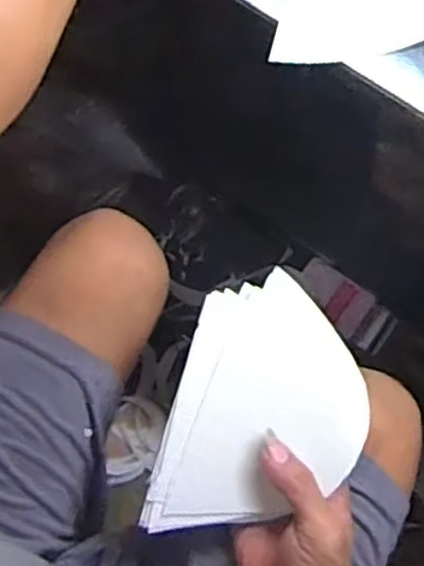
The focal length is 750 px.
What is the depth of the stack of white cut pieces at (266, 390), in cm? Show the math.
Edges: (276, 266), (276, 519)
Real span ~ 16.6 cm
Apparent span = 519 - 266 = 253 px
Depth = focal length * real span / apparent span = 750 * 16.6 / 253 = 49.2 cm
